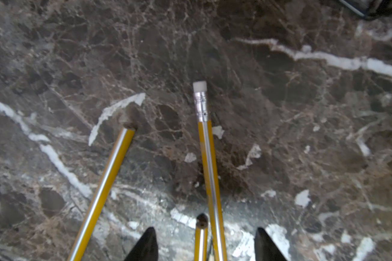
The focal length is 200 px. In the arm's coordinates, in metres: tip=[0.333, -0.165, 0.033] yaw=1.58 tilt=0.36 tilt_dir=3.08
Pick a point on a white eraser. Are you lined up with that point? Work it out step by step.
White eraser: pixel (199, 87)
Going straight down, the gripper lands at: (204, 212)
Offset right in the picture ≈ -0.002 m
Offset up in the picture ≈ 0.067 m
Picture right, in the arm's axes = (cos(yaw), sin(yaw)) = (cos(1.58), sin(1.58)) = (-0.009, 1.000)
Picture up, in the arm's axes = (-sin(yaw), cos(yaw)) = (-1.000, -0.009)
Move = offset right × picture right + offset up × picture up = -0.002 × (-0.009, 1.000) + 0.067 × (-1.000, -0.009) = (-0.067, -0.003) m
New position = tip + move = (0.333, -0.165) + (-0.067, -0.003) = (0.266, -0.168) m
Distance to move = √((-0.067)² + (-0.003)²) = 0.067 m
Lined up (within 0.02 m)? 0.067 ≥ 0.02, so no
